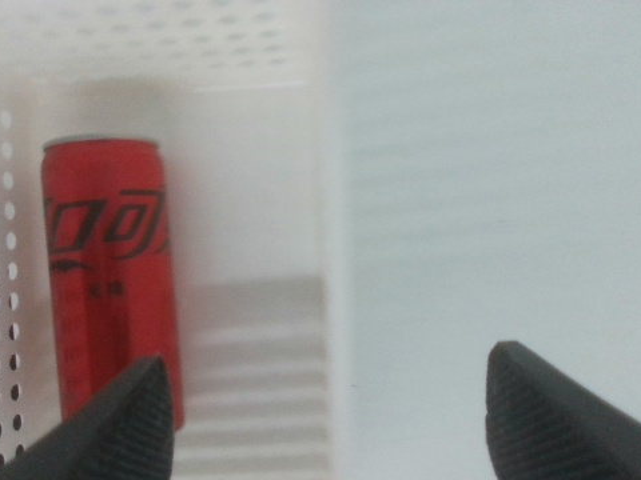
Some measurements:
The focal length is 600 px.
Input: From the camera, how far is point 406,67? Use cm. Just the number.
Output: 32.0
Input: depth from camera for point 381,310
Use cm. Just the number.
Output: 31.2
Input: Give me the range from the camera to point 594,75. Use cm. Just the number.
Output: 31.3
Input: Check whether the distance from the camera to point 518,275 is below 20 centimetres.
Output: no
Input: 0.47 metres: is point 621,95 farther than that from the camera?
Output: no
